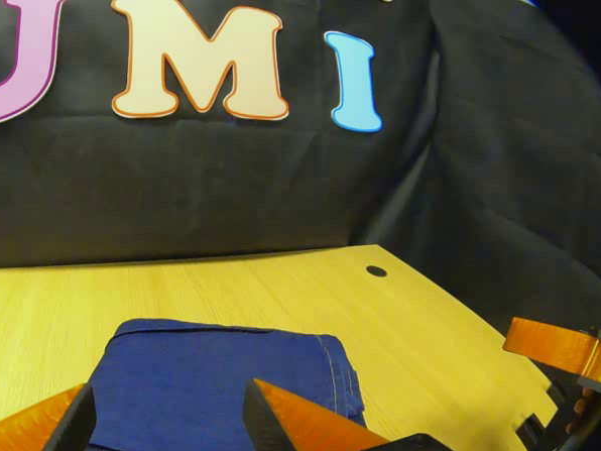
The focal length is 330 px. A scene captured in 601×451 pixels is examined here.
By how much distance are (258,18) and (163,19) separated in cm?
18.9

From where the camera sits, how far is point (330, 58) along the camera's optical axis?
0.637 meters

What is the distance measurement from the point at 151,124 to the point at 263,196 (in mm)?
271

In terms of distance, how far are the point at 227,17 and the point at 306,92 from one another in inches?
9.04

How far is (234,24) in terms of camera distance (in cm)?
49.4

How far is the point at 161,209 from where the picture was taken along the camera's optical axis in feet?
1.788

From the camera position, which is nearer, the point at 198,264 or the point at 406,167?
the point at 198,264

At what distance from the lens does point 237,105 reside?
547mm

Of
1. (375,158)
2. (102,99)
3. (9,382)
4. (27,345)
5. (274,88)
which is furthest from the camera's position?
(375,158)

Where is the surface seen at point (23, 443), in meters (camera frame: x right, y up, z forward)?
(-0.076, -0.079, 0.049)

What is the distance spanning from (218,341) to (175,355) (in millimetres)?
60

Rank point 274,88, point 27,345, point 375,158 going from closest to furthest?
point 27,345 < point 274,88 < point 375,158

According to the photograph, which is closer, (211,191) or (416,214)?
(211,191)

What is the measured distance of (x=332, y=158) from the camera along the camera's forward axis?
0.714 m

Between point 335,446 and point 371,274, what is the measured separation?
690 mm

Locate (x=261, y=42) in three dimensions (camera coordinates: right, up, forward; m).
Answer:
(-0.033, 0.396, 0.534)

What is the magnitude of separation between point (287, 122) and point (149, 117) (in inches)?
10.64

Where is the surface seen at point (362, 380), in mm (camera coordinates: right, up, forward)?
(110, -240, 416)

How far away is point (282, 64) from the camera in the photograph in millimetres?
575

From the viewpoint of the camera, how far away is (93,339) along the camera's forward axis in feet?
1.158

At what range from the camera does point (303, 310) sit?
1.829 ft

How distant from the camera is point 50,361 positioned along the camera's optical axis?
285 mm

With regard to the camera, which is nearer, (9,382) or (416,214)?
(9,382)
